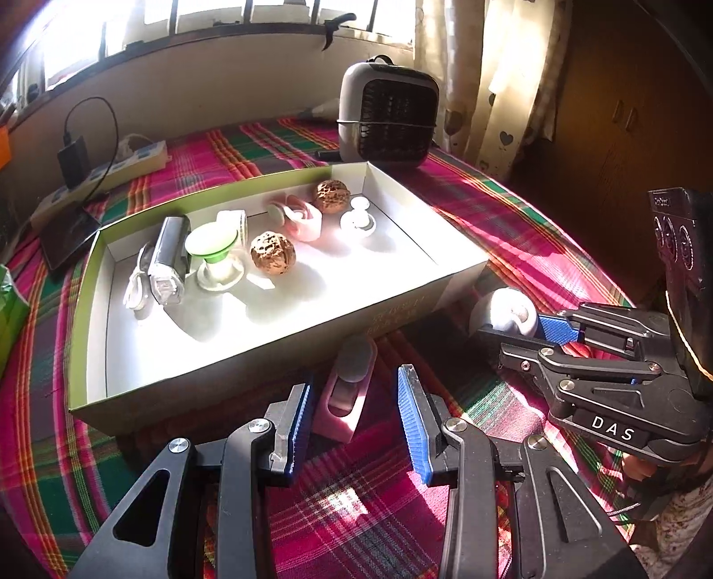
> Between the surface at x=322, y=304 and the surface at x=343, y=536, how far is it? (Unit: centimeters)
12.6 cm
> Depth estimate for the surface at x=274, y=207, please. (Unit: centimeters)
19.8 cm
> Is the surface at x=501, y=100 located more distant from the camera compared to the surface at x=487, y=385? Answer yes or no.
Yes
